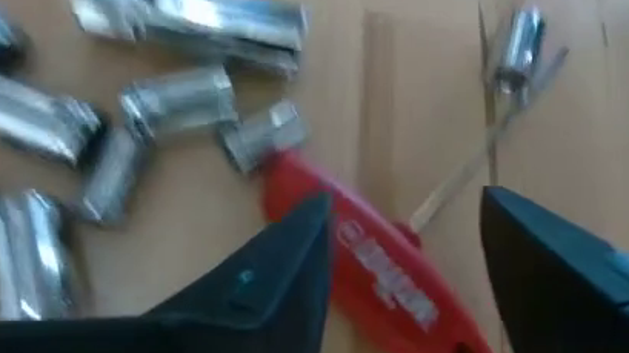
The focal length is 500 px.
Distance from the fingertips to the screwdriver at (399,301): 0.027 metres.
